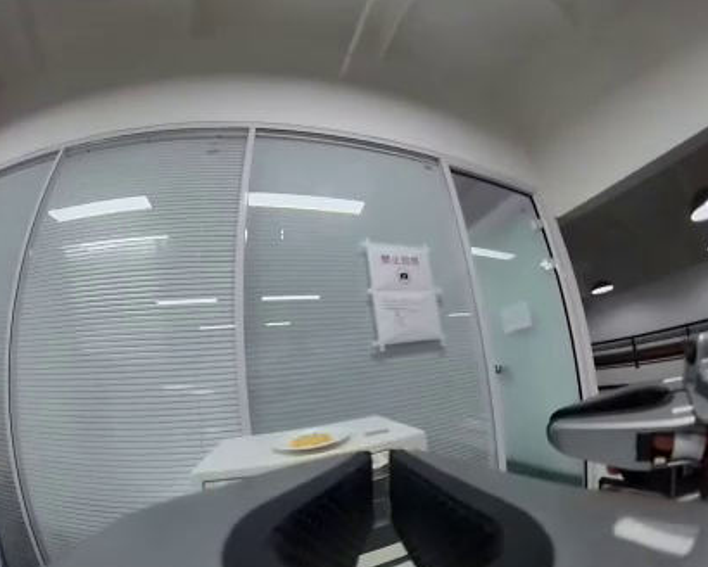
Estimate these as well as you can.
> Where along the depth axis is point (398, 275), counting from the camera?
Maybe 111.8 centimetres.
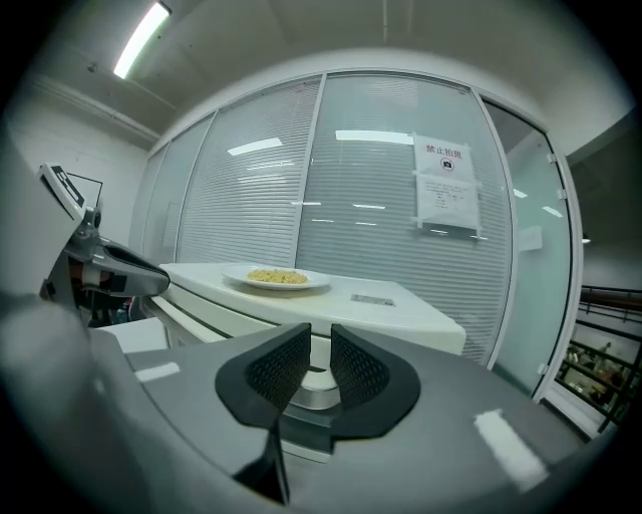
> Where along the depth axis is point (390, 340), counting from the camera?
Maybe 7.8 centimetres.
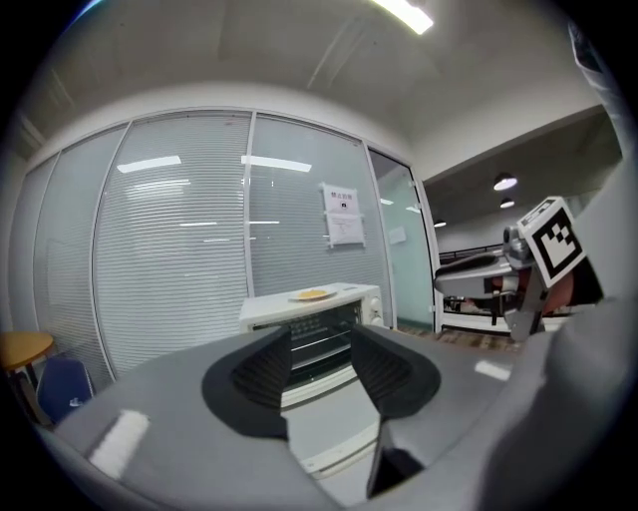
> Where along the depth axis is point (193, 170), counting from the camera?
Maybe 67.3 centimetres.
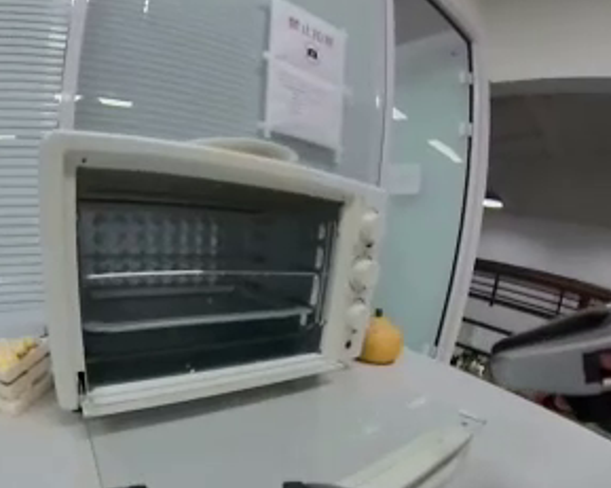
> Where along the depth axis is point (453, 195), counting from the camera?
Maybe 196.5 centimetres.
